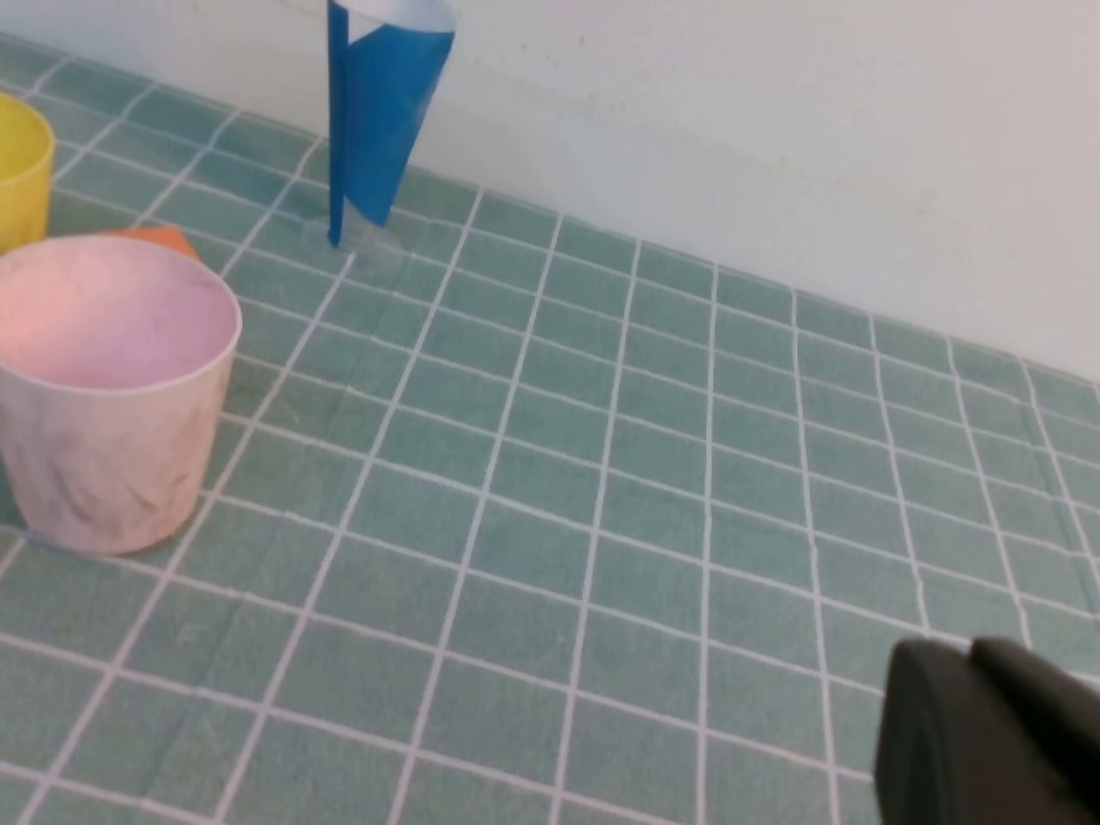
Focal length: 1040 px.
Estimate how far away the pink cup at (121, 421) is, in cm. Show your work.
Actual span: about 10.8 cm
Edges: (121, 239), (121, 552)
Span in the image = 552 - 239 = 313 px
Depth = focal length * actual span / span in the image = 1040 * 10.8 / 313 = 35.9 cm
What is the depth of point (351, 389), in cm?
46.4
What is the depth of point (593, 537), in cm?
44.0
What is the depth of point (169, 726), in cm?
32.8
